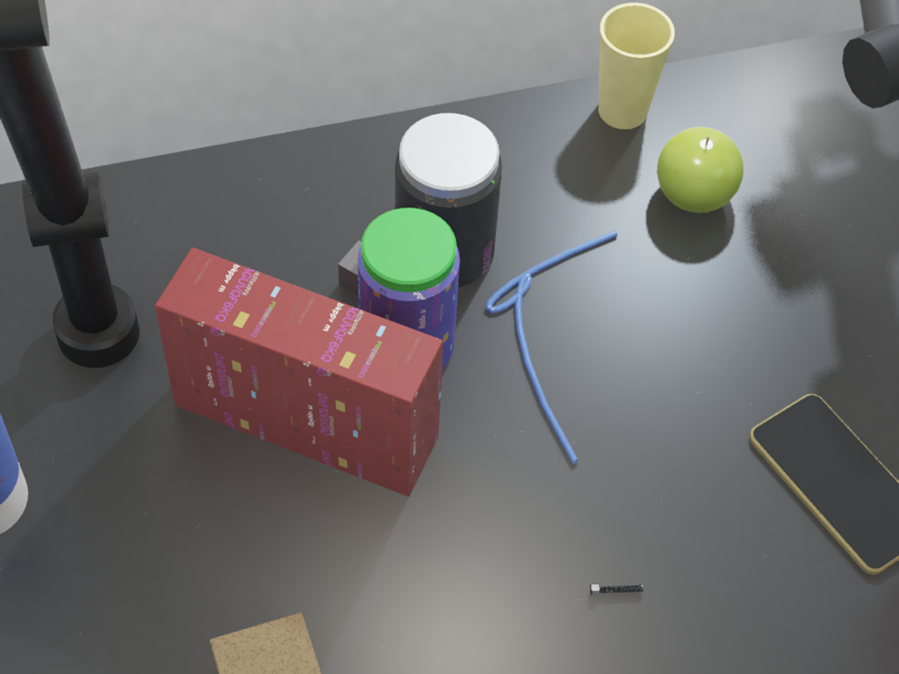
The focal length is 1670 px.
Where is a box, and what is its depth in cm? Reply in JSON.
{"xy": [301, 370], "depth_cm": 126.5}
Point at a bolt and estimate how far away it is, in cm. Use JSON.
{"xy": [614, 589], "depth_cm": 131.5}
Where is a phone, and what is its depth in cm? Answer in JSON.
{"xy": [835, 479], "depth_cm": 137.4}
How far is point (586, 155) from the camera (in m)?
1.567
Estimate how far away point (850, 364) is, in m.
1.447
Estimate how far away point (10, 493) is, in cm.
130.7
